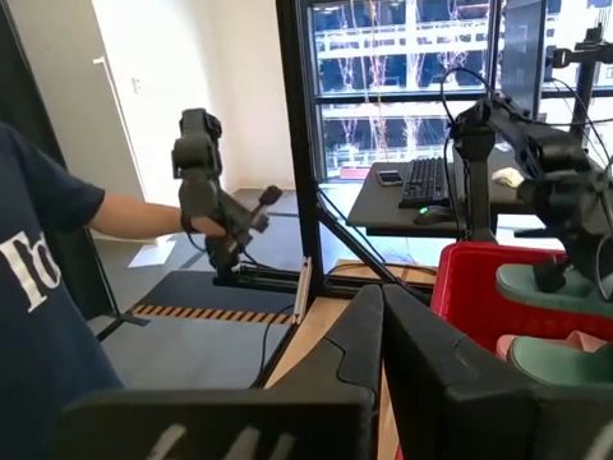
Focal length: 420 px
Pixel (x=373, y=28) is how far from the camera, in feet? 11.9 feet.
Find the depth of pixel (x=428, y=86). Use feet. 11.8 feet.
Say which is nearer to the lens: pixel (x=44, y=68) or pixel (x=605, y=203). Pixel (x=605, y=203).
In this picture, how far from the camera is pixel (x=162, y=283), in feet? 10.3 feet.
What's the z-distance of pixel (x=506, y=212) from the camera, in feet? 3.5 feet.
